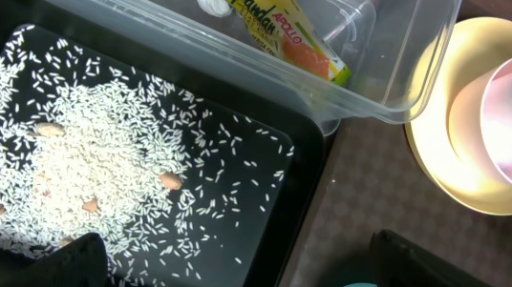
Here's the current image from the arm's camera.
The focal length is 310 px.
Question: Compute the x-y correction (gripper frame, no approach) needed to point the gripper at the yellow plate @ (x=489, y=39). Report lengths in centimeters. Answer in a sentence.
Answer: The end effector points straight at the yellow plate @ (x=489, y=39) after shifting 25.5 centimetres to the right and 2.6 centimetres up.

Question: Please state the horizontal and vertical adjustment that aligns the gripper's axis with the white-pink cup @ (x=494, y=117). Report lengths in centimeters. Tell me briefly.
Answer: Go 24.1 centimetres to the right and 3.6 centimetres down.

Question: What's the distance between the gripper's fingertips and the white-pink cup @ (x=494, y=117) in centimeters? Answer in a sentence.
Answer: The distance separating the white-pink cup @ (x=494, y=117) from the fingertips is 31.2 centimetres.

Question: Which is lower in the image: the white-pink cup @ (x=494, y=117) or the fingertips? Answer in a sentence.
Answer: In the image, the fingertips appear lower than the white-pink cup @ (x=494, y=117).

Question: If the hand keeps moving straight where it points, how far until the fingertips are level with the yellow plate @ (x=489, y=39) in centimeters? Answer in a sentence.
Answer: To be level with the yellow plate @ (x=489, y=39), the gripper must still advance 25.0 centimetres.

